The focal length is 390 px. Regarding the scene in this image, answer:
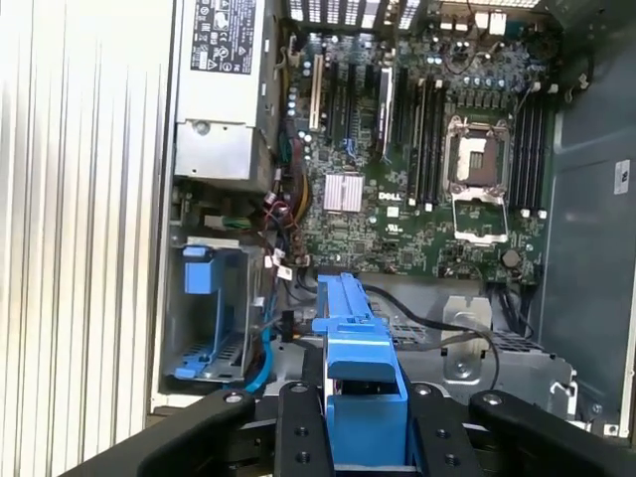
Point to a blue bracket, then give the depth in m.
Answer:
(198, 278), 0.330 m

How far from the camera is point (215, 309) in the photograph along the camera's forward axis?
0.430 meters

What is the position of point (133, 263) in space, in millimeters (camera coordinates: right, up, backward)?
(-236, -29, -491)

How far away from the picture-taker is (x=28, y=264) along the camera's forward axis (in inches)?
19.50

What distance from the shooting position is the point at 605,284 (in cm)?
35.9

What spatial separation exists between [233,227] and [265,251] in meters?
0.044

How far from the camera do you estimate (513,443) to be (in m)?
0.097

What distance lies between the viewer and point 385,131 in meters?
0.393

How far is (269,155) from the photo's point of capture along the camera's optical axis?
42.0cm

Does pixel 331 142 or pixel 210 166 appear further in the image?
pixel 331 142

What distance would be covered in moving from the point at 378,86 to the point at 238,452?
443 mm

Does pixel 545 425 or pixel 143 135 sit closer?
pixel 545 425

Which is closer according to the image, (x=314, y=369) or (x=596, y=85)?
(x=314, y=369)

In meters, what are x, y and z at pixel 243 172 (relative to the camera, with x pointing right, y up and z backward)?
(-0.063, 0.056, -0.320)

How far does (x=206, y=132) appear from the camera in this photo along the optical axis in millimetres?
320

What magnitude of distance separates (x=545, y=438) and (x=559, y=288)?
0.411 m

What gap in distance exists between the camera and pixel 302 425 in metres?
0.087

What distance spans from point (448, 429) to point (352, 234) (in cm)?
38.4
